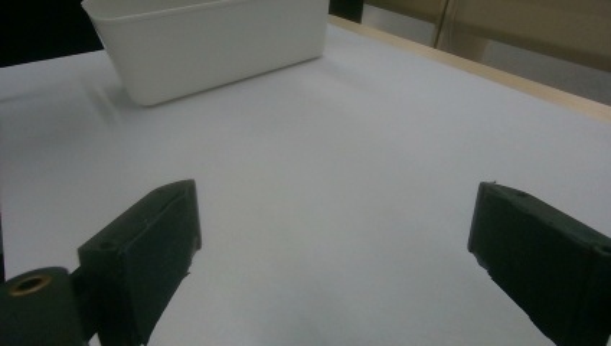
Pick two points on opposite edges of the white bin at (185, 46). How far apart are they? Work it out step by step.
Actual span ~ 25.5 cm
Edge pixels: (108, 52), (320, 52)
Span in pixels = 320 - 108 = 212 px
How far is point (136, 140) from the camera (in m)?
0.298
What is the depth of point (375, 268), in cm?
20.0
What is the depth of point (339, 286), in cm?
19.1
